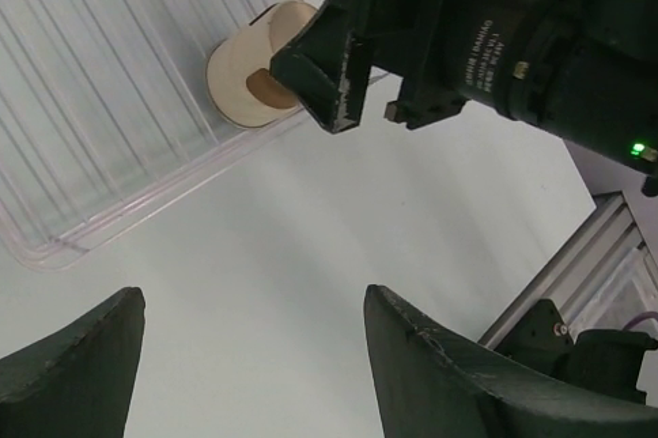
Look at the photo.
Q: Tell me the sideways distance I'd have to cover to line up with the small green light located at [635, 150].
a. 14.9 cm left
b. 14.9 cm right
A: b
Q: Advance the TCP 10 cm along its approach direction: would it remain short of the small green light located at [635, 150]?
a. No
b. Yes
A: a
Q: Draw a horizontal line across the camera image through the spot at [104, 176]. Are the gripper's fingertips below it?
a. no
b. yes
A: b
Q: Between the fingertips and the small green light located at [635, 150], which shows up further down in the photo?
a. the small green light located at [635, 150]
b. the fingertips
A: b
